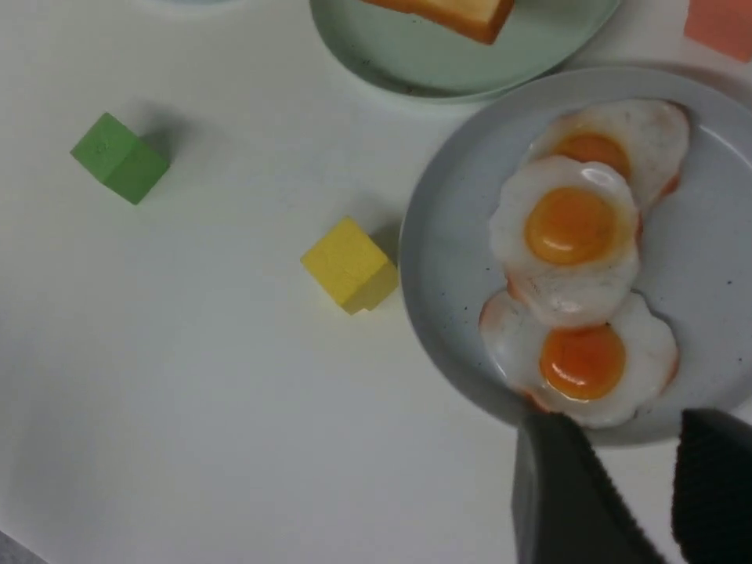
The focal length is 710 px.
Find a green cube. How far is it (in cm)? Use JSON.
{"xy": [110, 151], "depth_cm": 42.0}
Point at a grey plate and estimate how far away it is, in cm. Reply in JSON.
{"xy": [730, 279], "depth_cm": 32.6}
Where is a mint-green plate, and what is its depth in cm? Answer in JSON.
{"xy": [396, 49], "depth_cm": 41.6}
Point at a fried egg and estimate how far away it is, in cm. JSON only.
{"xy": [591, 373], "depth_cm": 32.5}
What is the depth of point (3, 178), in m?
0.49
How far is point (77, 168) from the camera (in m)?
0.47
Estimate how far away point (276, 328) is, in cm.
39.5
